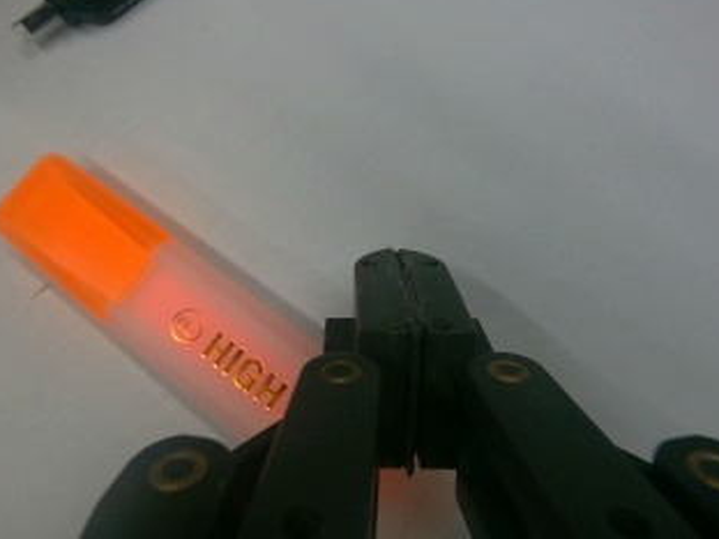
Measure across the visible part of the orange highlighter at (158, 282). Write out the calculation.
Physical size ~ 3.1 cm
Endpoints: (115, 342), (192, 236)
Apparent size = sqrt((192 - 115)**2 + (342 - 236)**2) = 131 px
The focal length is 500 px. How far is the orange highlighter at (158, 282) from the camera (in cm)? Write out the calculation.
Depth = focal length * physical size / apparent size = 500 * 3.1 / 131 = 11.8 cm
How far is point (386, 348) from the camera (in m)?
0.077
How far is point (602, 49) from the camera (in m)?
0.124
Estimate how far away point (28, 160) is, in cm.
13.2
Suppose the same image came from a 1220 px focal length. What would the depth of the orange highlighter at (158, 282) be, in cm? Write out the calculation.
Depth = focal length * physical size / apparent size = 1220 * 3.1 / 131 = 28.9 cm
